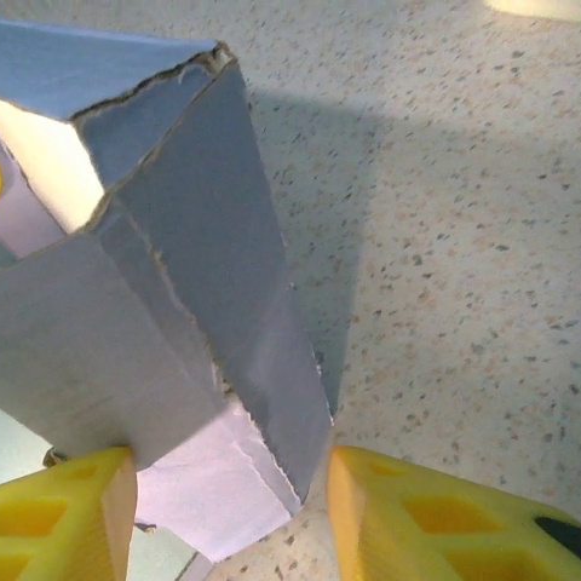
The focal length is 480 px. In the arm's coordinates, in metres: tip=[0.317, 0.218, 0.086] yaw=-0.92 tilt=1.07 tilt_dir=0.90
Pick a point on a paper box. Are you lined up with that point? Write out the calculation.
Paper box: at (185, 242)
Where the gripper would land if lowered straight down: (327, 515)
Offset right in the picture: about 0.010 m, ignoring height (the point only appears left of the landing spot because of the viewpoint)
Offset up in the picture: about 0.026 m
Picture right, in the arm's axes = (cos(yaw), sin(yaw)) = (cos(-0.92), sin(-0.92)) = (0.606, -0.796)
Picture up, in the arm's axes = (-sin(yaw), cos(yaw)) = (0.796, 0.606)
Move = offset right * picture right + offset up * picture up = 0.010 * (0.606, -0.796) + 0.026 * (0.796, 0.606) = (0.027, 0.008) m
Target = tip + move = (0.317, 0.218) + (0.027, 0.008) = (0.344, 0.226) m
Distance to move = sqrt(0.027^2 + 0.008^2) = 0.028 m
Lined up (within 0.02 m)? 0.028 >= 0.02, so no
